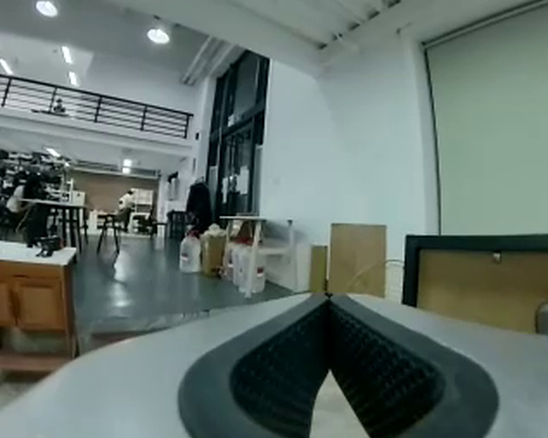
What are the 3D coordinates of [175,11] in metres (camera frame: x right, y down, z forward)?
(-0.882, -1.615, 1.703)

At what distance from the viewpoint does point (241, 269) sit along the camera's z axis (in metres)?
2.75

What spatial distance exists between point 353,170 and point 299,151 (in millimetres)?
879

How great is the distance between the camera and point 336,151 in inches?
96.70

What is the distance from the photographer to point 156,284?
2.77 meters

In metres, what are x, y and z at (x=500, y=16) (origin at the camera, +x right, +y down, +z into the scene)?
(1.671, -1.478, 1.126)

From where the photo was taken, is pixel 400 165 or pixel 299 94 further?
pixel 299 94

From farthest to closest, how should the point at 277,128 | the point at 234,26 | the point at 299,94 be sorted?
the point at 277,128
the point at 299,94
the point at 234,26

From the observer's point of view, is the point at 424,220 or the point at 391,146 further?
the point at 391,146

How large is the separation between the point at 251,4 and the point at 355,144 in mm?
1617

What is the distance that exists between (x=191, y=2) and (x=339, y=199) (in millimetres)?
2203

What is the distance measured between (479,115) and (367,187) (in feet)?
3.58

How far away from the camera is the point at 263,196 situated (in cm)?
364.8

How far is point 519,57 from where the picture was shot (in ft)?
3.62

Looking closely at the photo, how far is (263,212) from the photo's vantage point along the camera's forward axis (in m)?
3.62

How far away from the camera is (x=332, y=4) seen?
1.76m

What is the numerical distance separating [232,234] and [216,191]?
8.267ft

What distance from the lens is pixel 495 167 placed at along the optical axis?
1.38 metres

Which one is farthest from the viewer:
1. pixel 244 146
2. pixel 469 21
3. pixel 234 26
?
pixel 244 146

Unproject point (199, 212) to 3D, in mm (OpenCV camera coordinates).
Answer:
(-1597, -125, 5721)

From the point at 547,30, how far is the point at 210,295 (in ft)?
11.66

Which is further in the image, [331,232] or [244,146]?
[244,146]

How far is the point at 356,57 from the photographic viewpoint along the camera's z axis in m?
2.19
